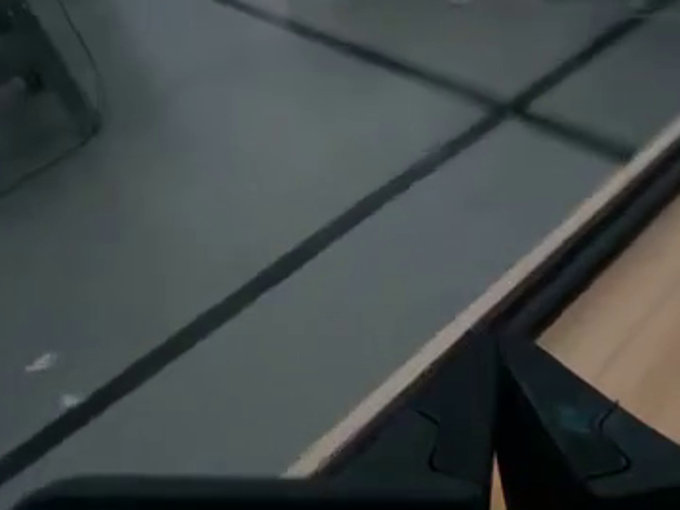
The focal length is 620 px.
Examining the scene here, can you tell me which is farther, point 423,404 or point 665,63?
point 665,63

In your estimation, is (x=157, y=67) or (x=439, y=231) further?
(x=157, y=67)

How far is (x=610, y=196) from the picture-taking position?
0.322m

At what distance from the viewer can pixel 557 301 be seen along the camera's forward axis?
29.7 cm

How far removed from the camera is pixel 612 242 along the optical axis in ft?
1.019

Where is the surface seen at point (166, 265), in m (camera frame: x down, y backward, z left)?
(0.030, -1.807, 0.468)

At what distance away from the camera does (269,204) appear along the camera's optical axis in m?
1.892

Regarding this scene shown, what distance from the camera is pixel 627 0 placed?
230.5 cm

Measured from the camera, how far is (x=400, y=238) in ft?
5.384

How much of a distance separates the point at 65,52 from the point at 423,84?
6.025ft

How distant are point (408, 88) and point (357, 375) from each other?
1.218 meters

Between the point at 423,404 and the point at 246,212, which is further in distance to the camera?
the point at 246,212

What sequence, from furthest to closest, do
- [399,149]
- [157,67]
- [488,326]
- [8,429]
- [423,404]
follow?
[157,67] → [399,149] → [8,429] → [488,326] → [423,404]

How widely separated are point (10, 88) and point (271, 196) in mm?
1664

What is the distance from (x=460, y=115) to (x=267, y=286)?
871 millimetres

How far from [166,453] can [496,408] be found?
138.0 centimetres

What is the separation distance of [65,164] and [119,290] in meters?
0.794

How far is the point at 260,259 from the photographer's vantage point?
172.1 centimetres

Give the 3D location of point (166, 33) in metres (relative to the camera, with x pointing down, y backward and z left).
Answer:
(-1.037, -3.055, 0.793)

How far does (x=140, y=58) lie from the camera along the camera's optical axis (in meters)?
2.892

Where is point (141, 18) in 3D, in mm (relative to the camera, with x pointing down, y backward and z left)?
(-1174, -3251, 961)

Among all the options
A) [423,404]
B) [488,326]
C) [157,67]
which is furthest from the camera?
[157,67]

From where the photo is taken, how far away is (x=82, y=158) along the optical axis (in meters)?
2.349
